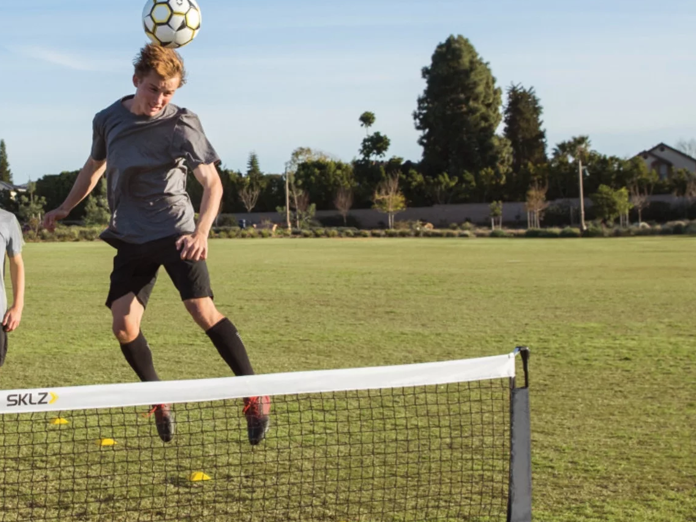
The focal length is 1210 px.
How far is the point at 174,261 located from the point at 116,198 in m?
0.58

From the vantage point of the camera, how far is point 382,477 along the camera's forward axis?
8741 millimetres

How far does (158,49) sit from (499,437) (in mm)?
4605

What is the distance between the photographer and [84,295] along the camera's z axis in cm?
2529

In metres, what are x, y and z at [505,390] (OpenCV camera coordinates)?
(1.46, 1.23, 12.16)

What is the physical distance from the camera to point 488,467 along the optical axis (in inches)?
364

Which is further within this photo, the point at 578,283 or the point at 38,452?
the point at 578,283

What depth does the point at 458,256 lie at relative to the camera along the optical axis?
1846 inches

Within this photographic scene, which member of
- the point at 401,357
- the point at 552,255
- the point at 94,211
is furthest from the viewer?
the point at 94,211

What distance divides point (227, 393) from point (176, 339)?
12045mm

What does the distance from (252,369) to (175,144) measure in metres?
2.91

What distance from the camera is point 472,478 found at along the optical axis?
8766 mm

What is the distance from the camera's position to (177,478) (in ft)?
27.4

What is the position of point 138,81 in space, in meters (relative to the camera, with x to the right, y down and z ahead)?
(-1.34, -1.15, 7.61)

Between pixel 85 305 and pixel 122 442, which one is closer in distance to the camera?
pixel 122 442

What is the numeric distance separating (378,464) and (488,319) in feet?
38.9

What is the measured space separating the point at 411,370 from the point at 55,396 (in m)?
1.73

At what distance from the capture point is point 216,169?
7991 millimetres

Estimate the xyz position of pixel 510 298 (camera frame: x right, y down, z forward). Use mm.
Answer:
(3155, 715, 25266)

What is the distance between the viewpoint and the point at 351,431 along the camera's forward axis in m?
10.4

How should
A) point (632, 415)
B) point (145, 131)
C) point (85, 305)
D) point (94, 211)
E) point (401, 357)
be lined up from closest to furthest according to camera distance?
point (145, 131)
point (632, 415)
point (401, 357)
point (85, 305)
point (94, 211)

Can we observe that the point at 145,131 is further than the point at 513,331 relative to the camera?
No

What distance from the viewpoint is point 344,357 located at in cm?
1563
